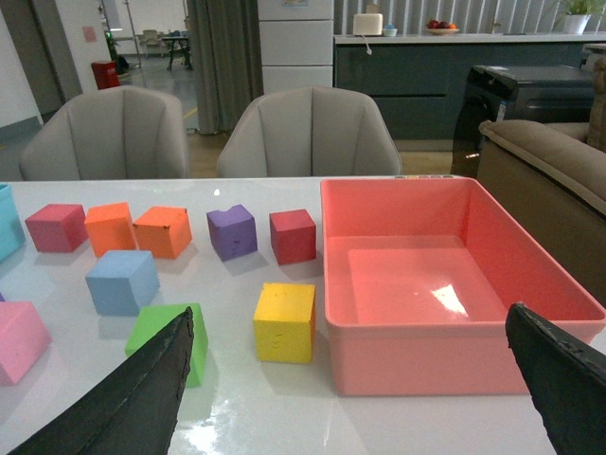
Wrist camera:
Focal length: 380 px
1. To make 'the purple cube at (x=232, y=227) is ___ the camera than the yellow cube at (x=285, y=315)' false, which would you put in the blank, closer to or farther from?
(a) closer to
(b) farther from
a
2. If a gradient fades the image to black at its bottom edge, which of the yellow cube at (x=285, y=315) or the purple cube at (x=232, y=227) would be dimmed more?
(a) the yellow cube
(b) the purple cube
a
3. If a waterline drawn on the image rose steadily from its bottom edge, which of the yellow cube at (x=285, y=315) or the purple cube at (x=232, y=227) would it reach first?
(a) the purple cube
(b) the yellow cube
b
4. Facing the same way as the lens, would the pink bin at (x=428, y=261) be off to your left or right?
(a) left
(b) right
b
